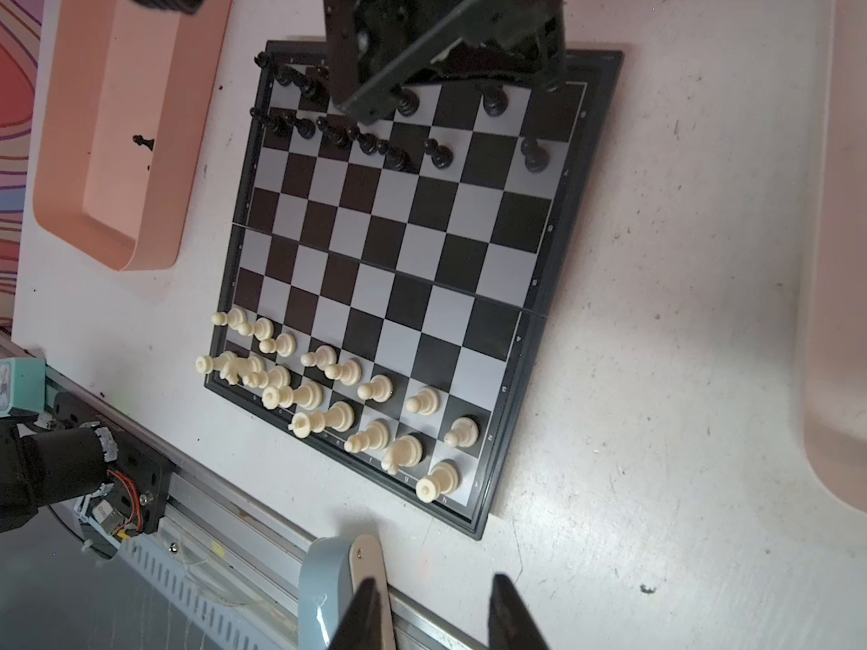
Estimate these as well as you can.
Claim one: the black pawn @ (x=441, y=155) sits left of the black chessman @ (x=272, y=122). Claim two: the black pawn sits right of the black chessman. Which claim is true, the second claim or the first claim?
the second claim
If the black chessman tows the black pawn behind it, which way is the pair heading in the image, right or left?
left
